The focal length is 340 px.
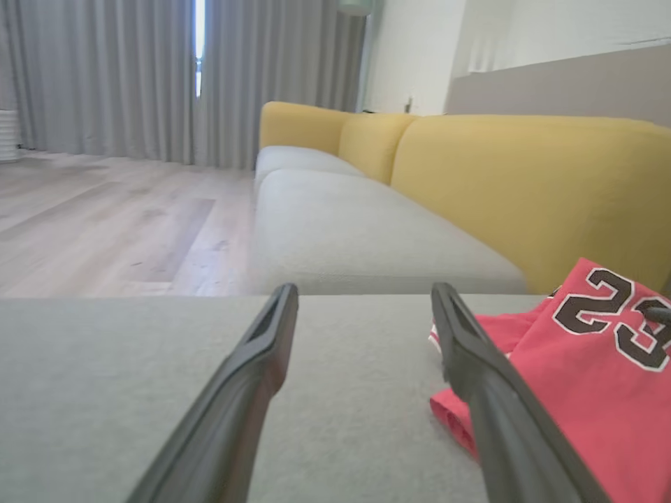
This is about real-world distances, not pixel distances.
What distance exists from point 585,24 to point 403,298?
4.958ft

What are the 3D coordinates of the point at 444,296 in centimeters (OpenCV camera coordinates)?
(3.1, 1.3, 9.5)

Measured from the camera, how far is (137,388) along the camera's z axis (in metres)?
0.23

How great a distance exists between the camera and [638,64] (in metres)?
0.82

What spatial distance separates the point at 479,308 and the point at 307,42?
3497 millimetres

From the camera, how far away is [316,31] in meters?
3.22

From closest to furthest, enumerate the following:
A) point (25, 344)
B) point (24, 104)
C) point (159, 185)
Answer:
point (25, 344), point (159, 185), point (24, 104)

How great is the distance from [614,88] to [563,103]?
0.574 feet

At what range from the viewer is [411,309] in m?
0.39

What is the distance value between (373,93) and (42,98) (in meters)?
2.82

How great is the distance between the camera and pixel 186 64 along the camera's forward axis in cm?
314.3

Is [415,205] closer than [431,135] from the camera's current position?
Yes

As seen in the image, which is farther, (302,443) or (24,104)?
(24,104)

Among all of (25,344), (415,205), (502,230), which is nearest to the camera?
(25,344)

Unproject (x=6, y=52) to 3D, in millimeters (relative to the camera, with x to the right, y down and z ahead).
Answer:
(-2662, -1612, 2845)

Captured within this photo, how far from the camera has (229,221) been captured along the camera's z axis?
6.141 feet

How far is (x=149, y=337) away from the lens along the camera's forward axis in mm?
289

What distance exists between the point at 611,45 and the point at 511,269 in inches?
41.79

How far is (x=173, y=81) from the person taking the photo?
317.0 centimetres

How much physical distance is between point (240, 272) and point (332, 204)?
57.9 centimetres

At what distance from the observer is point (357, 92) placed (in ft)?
11.40

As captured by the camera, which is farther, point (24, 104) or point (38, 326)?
point (24, 104)

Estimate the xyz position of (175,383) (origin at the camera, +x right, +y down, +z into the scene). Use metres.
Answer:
(-0.111, 0.092, 0.239)
